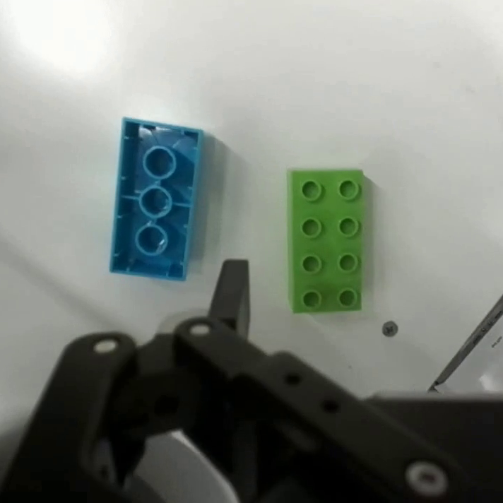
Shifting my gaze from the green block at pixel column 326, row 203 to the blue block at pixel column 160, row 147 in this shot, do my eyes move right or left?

left

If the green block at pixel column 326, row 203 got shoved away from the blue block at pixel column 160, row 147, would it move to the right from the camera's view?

yes

